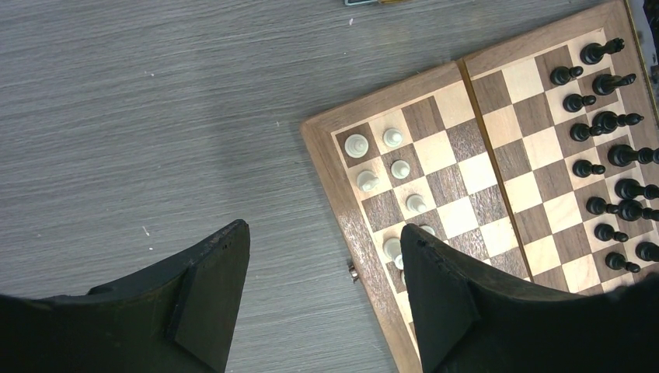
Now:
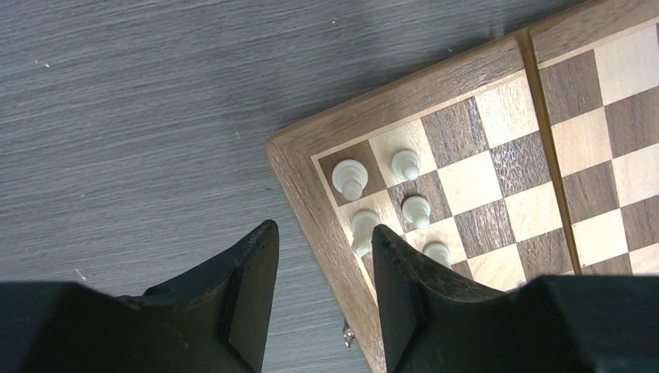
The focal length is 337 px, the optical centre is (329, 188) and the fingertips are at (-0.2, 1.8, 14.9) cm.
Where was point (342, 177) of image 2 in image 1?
[351, 146]
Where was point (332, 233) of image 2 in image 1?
[343, 188]
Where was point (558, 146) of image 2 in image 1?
[488, 128]
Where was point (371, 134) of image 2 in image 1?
[370, 119]
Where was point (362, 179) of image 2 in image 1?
[364, 148]
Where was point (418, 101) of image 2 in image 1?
[399, 98]
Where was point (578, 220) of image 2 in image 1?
[507, 179]
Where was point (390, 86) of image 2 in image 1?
[381, 89]
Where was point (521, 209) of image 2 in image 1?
[469, 171]
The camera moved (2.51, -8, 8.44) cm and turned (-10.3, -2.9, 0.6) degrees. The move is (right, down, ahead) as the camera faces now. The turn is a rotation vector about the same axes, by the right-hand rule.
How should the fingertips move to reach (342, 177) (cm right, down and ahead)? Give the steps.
In image 1: (351, 146)
Lens distortion: small
With the camera's turn undone = (351, 146) rotated by (10.3, 2.9, -0.6) degrees = (369, 82)
Shift in y = 82 - 177 = -95 px
Pixels from centre = 82 - 188 = -106 px
Depth = (focal length * move down - pixels from centre * move ahead) / shift = (337 * (-8) - (-106) * 8.44) / (-95) = (-2696 - (-894.64)) / (-95) = -1801.36 / (-95) = 19.0 cm
Right of the camera = (x - centre x) * depth / focal length = (342 - 329) * 19.0 / 337 = 0.7 cm
Down from the camera = (y - centre y) * depth / focal length = (177 - 188) * 19.0 / 337 = -0.6 cm
Offset = (right, down, depth) - fingertips = (0.7, -0.6, 19.0) - (-0.2, 1.8, 14.9) = (0.9, -2.4, 4.1) cm
Would the fingertips close on that exact spot? no
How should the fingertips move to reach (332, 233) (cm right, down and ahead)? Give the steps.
In image 1: (343, 188)
Lens distortion: small
With the camera's turn undone = (343, 188) rotated by (10.3, 2.9, -0.6) degrees = (360, 126)
Shift in y = 126 - 233 = -107 px
Pixels from centre = 126 - 188 = -62 px
Depth = (focal length * move down - pixels from centre * move ahead) / shift = (337 * (-8) - (-62) * 8.44) / (-107) = (-2696 - (-523.28)) / (-107) = -2172.72 / (-107) = 20.3 cm
Right of the camera = (x - centre x) * depth / focal length = (332 - 329) * 20.3 / 337 = 0.2 cm
Down from the camera = (y - centre y) * depth / focal length = (233 - 188) * 20.3 / 337 = 2.7 cm
Offset = (right, down, depth) - fingertips = (0.2, 2.7, 20.3) - (-0.2, 1.8, 14.9) = (0.4, 0.9, 5.4) cm
Would the fingertips close on that exact spot? no
